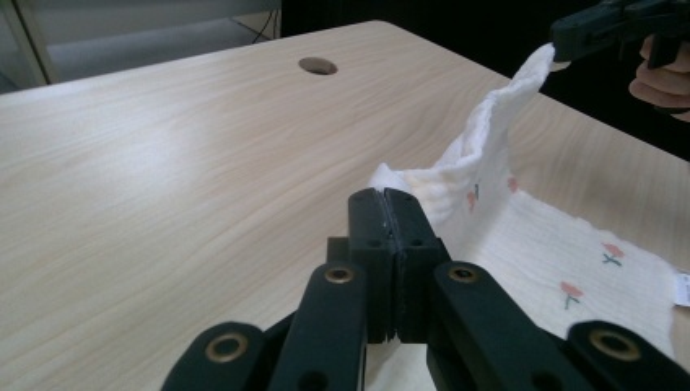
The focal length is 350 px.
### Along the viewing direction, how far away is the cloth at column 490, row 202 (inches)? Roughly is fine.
The camera is 12 inches from the cloth at column 490, row 202.

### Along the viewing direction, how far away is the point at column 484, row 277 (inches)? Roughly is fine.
The camera is 3 inches from the point at column 484, row 277.

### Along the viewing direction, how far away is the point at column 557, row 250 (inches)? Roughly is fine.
The camera is 11 inches from the point at column 557, row 250.

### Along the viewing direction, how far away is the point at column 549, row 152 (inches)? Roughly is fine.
The camera is 16 inches from the point at column 549, row 152.

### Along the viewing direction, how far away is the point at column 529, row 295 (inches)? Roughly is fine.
The camera is 10 inches from the point at column 529, row 295.

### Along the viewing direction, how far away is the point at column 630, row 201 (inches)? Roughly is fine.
The camera is 14 inches from the point at column 630, row 201.

